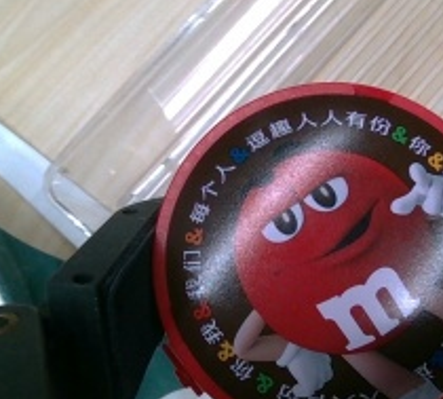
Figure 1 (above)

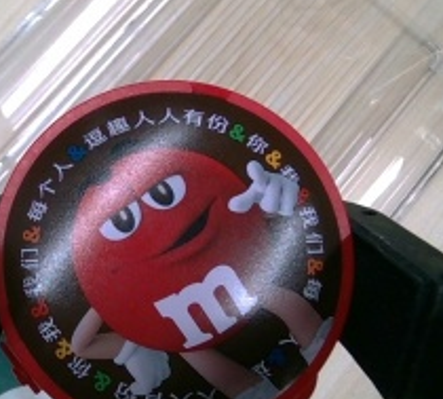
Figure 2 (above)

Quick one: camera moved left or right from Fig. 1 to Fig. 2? right
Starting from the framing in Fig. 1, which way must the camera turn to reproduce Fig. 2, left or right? right
